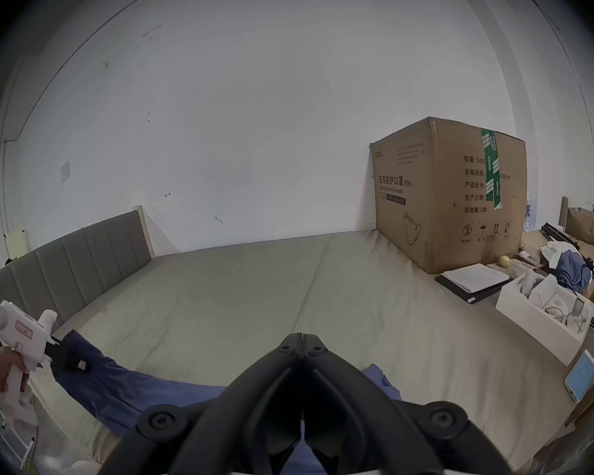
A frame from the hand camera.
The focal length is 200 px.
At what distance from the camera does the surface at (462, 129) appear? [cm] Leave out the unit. 43.4
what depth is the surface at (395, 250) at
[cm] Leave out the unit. 79.4
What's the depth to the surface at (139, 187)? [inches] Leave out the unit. 44.1
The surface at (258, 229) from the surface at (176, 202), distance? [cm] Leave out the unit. 57.1
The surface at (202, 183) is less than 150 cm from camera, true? Yes
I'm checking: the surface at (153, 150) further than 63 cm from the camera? Yes
